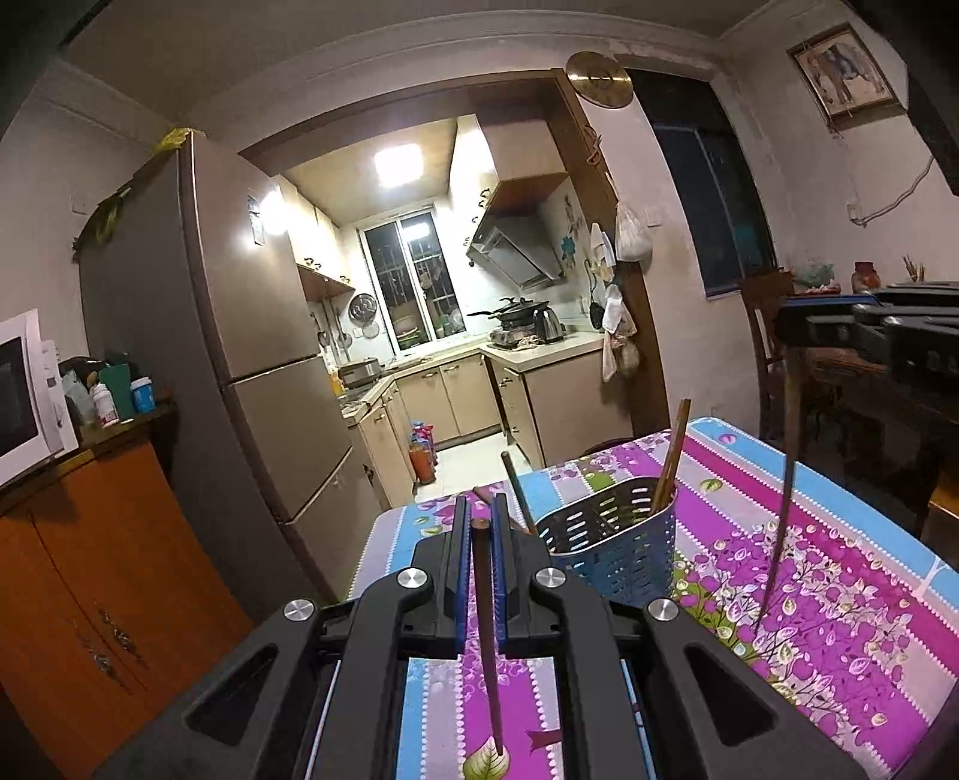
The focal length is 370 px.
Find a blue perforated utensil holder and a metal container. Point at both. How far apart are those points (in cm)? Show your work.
Blue perforated utensil holder: pixel (641, 548), depth ≈ 30.3 cm
Metal container: pixel (364, 372), depth ≈ 296.2 cm
Difference in the image plane ≈ 117.6 cm
Depth difference = 296.2 − 30.3 = 265.9 cm
Distance = √(difference in the image plane² + depth difference²) = √(117.6² + 265.9²) = 290.7 cm
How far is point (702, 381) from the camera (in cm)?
155.9
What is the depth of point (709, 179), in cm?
143.8
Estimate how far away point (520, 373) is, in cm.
177.5
